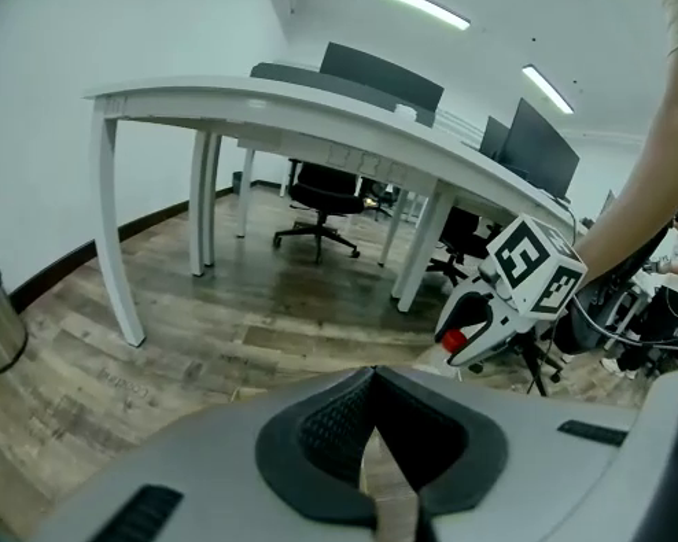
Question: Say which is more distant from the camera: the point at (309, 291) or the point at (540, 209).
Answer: point at (309, 291)

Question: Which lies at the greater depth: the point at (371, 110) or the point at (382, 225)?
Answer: point at (382, 225)

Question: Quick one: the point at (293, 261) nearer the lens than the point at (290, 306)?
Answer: no

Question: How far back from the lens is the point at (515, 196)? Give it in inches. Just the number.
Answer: 15.0

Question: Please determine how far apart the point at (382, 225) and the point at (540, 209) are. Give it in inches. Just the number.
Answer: 103.6

